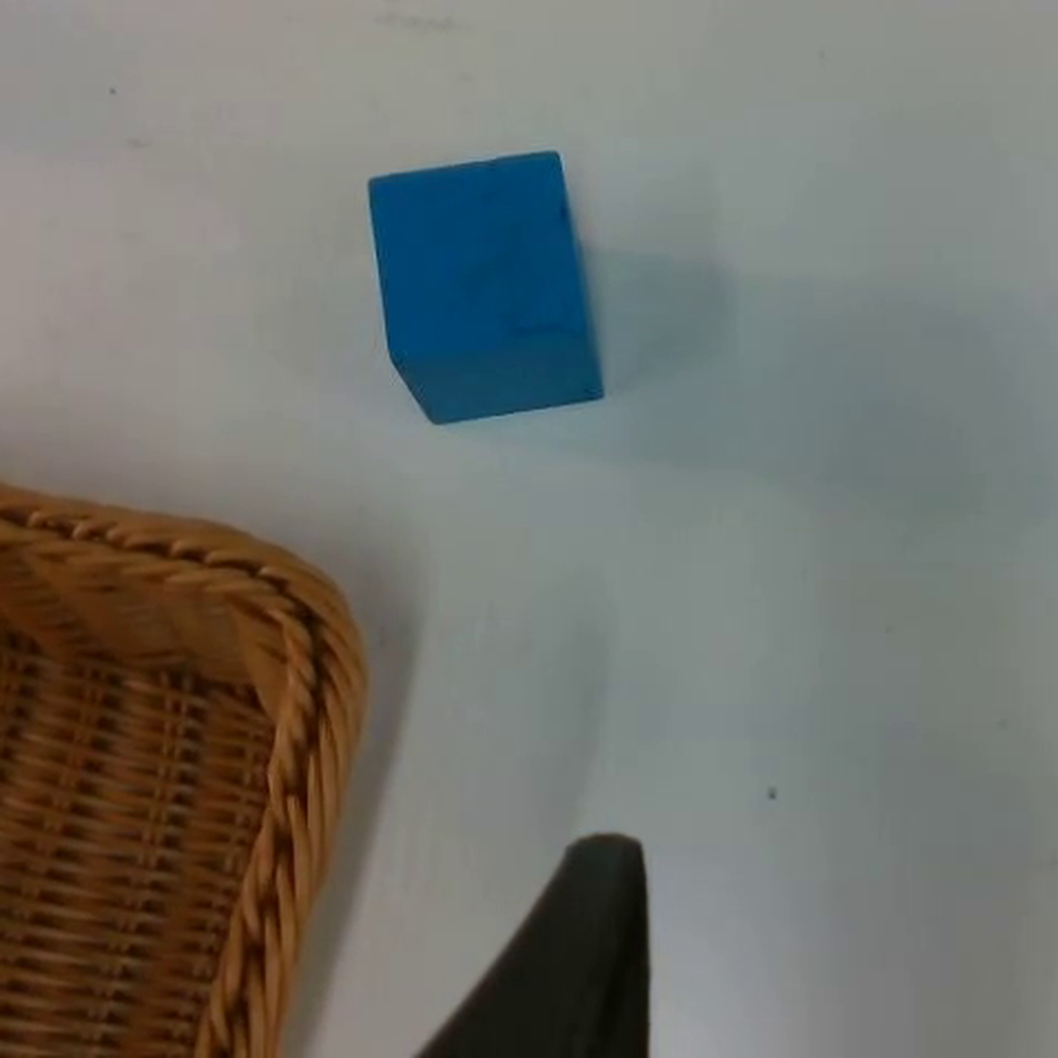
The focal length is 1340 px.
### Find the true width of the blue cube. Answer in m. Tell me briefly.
0.051 metres or so.

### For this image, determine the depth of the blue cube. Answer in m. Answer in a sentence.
It's about 0.338 metres away.

